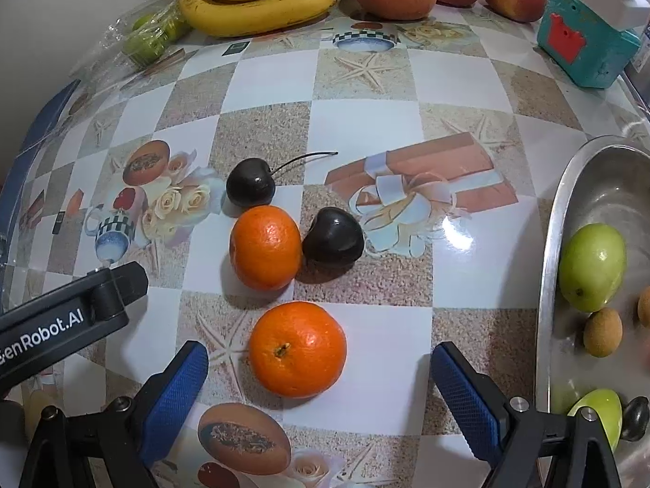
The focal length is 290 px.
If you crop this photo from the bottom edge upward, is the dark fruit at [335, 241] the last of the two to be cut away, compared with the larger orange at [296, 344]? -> yes
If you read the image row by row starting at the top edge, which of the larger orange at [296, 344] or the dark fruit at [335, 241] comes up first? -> the dark fruit
